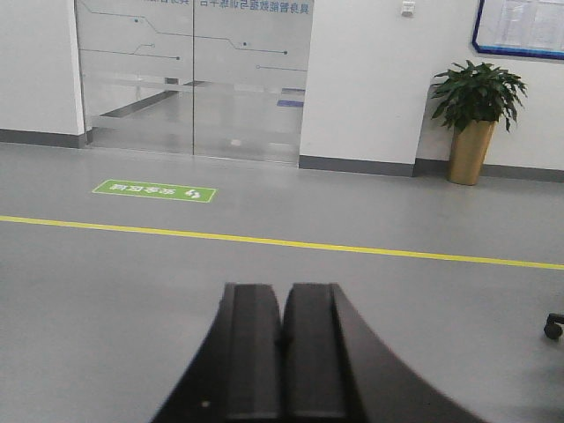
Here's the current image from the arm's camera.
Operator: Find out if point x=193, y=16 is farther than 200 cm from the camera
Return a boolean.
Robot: True
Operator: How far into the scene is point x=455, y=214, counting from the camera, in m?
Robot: Around 2.828 m.
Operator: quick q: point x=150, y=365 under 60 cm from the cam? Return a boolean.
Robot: False
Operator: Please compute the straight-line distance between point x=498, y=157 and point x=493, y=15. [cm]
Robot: Around 114.3 cm.
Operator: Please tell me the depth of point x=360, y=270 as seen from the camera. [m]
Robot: Around 2.035 m.
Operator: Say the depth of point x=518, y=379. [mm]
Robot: Around 1431 mm.
